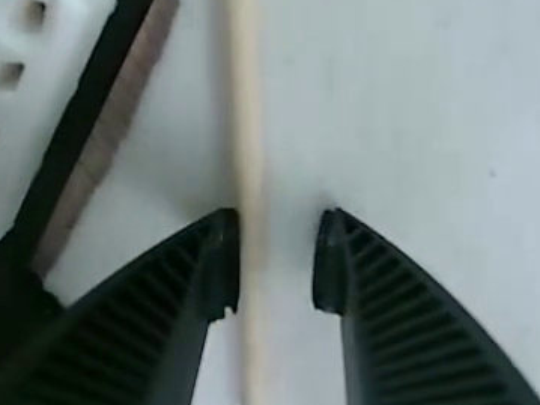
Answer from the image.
Prompt: Find the distance between the spot at (447, 360) and the spot at (175, 306).
1: 1.4 cm
2: 4.0 cm
3: 6.8 cm
4: 2.4 cm
Response: 2

Prompt: Quick one: depth of the spot at (447, 360)?
1: 9.5 cm
2: 16.2 cm
Response: 1

Prompt: Which is the far one, the spot at (247, 297) or the spot at (175, 306)?
1: the spot at (175, 306)
2: the spot at (247, 297)
Response: 2

Prompt: distance from camera to the spot at (458, 223)?
1: 2.9 cm
2: 6.0 cm
3: 1.4 cm
4: 12.5 cm
Response: 4

Prompt: Estimate the distance between the camera and the spot at (32, 0).
1: 9.8 cm
2: 16.4 cm
Response: 1

Prompt: Give me the range from the camera to the spot at (501, 315).
1: 7.1 cm
2: 13.2 cm
3: 3.8 cm
Response: 2

Prompt: Quick one: depth of the spot at (324, 297)?
1: 25.2 cm
2: 11.9 cm
Response: 2

Prompt: Report the point-to-point distance between the spot at (501, 315) and the spot at (247, 297).
1: 10.2 cm
2: 4.8 cm
Response: 2

